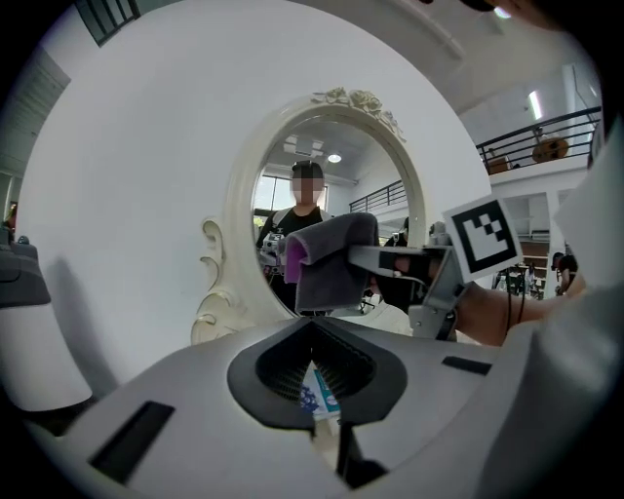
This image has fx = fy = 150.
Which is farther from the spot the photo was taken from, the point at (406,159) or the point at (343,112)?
point at (406,159)
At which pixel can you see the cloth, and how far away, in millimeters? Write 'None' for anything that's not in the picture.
(331,257), 189mm
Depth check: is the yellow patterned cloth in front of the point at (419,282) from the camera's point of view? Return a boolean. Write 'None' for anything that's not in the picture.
None
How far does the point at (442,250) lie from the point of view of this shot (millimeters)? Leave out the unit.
104
